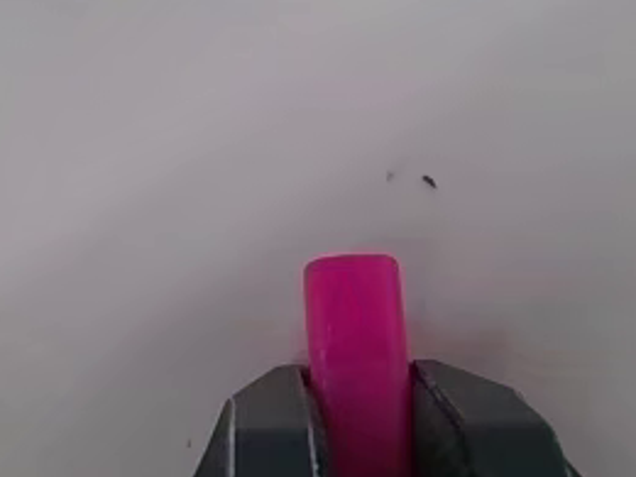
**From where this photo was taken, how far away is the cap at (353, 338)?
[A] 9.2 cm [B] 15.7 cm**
A

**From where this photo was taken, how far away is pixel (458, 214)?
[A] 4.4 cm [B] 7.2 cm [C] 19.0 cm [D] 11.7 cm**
D

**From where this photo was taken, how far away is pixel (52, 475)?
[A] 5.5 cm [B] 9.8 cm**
B

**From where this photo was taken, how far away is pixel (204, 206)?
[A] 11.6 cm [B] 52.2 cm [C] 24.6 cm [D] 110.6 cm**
A

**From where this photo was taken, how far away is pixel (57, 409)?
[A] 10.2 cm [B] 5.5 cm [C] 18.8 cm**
A

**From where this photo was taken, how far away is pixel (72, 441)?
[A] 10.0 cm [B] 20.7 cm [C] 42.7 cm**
A

